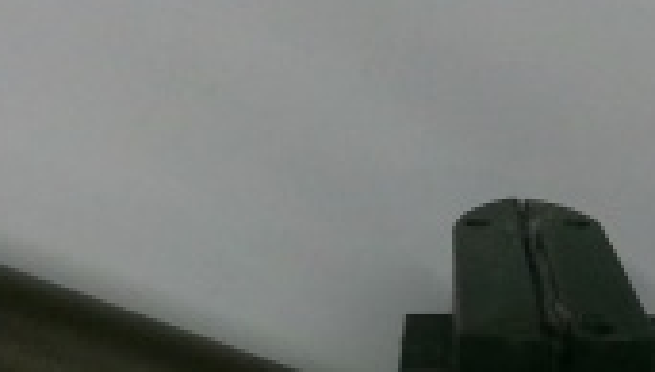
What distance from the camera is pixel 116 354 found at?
0.275ft

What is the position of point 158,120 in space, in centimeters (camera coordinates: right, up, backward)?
(-2.4, 1.0, -13.0)

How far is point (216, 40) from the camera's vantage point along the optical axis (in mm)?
136

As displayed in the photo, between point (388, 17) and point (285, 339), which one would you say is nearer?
point (285, 339)

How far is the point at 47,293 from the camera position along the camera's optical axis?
0.089 metres

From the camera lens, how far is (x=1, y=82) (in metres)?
0.134

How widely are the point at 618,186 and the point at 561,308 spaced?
0.054 meters

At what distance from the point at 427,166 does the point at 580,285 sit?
0.050 meters

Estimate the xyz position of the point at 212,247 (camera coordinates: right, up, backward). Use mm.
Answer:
(-16, -9, -122)

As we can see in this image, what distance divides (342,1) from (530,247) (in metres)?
0.064

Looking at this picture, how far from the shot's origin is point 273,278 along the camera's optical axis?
0.391ft

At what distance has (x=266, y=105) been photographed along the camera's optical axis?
13.0cm

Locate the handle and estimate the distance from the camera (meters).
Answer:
(1,347), 0.085 meters

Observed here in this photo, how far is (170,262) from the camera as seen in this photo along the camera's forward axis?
12.1 centimetres

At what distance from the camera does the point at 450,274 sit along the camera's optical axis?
11.8cm
